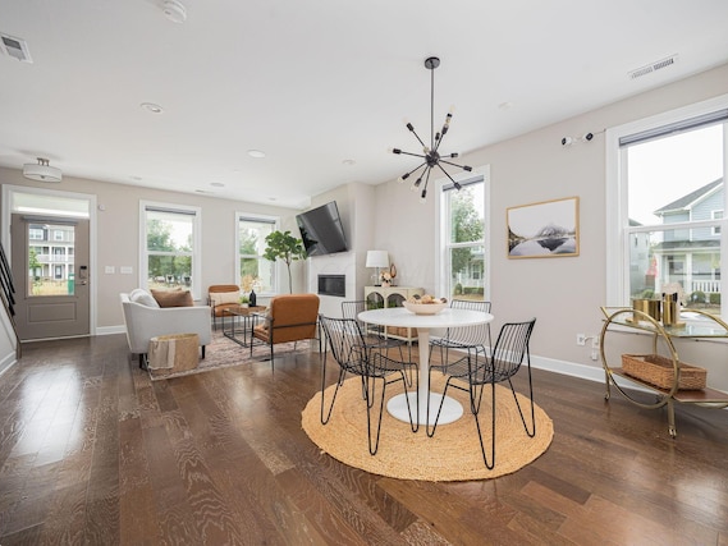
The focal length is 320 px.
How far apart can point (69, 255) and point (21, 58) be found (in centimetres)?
404

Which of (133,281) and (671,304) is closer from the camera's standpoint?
(671,304)

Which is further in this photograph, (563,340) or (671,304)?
(563,340)

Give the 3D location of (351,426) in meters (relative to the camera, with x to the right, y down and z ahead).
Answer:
(-0.08, 1.06, 2.23)

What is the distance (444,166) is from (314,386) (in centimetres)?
339

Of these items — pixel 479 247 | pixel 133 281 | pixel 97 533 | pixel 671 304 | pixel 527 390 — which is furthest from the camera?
pixel 133 281

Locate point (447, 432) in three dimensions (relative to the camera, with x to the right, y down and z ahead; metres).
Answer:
(0.56, 1.06, 2.11)

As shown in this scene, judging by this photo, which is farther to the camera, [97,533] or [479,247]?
[479,247]

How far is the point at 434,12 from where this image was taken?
197 centimetres

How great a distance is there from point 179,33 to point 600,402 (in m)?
4.18

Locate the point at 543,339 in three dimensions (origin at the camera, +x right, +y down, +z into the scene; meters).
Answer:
(1.99, 0.73, 3.47)

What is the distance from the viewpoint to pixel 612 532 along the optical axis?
1.29 metres

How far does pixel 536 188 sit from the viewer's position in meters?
3.51

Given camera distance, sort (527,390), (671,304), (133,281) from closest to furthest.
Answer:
1. (671,304)
2. (527,390)
3. (133,281)

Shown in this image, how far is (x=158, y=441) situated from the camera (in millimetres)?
2114

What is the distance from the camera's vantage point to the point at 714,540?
4.08 feet

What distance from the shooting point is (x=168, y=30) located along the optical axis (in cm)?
220

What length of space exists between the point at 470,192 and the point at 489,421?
309 centimetres

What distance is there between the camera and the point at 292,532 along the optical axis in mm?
1362

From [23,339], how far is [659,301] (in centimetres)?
808

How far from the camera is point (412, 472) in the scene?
5.62 feet

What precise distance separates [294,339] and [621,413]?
3.22 m

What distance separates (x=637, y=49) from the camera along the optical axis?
2232 mm
